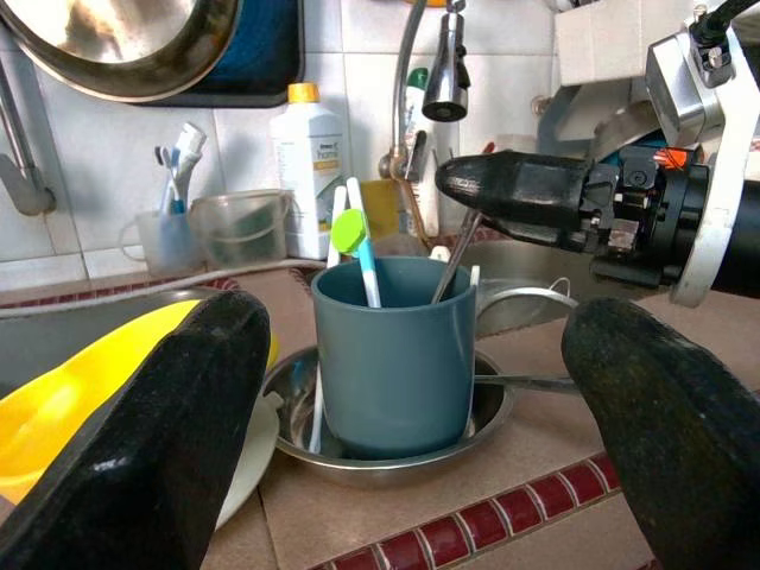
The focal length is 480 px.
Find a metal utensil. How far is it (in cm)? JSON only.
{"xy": [127, 50], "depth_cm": 52.1}
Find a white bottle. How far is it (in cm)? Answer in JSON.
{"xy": [306, 133], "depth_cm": 59.7}
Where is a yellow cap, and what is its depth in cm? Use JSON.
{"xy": [299, 92], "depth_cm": 61.0}
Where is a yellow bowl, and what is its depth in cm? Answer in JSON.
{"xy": [40, 415], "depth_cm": 23.6}
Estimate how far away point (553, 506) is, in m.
0.22
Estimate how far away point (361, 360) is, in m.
0.22
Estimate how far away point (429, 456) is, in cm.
21.7
